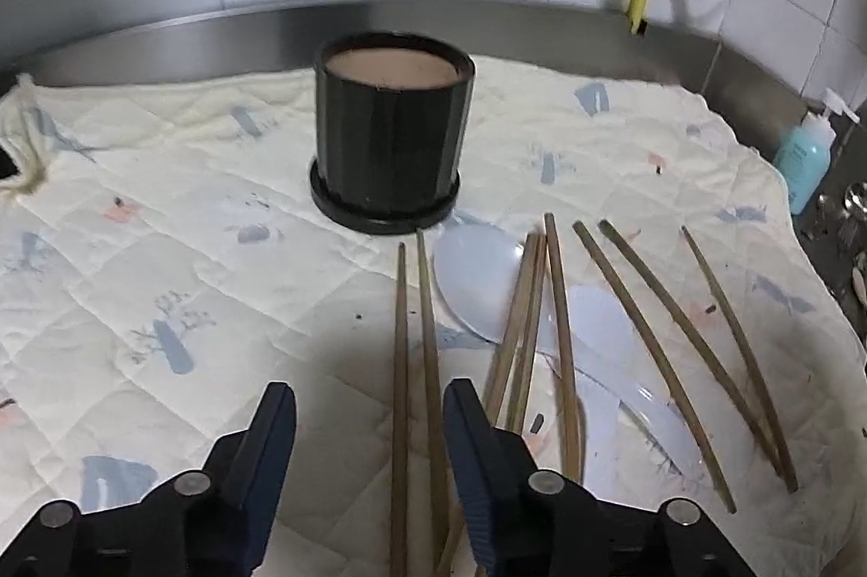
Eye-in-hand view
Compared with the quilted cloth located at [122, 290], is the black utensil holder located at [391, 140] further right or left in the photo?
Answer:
right
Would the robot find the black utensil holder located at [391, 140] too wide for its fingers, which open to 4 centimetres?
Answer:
yes
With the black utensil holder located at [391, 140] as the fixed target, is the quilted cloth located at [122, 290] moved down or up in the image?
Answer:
up
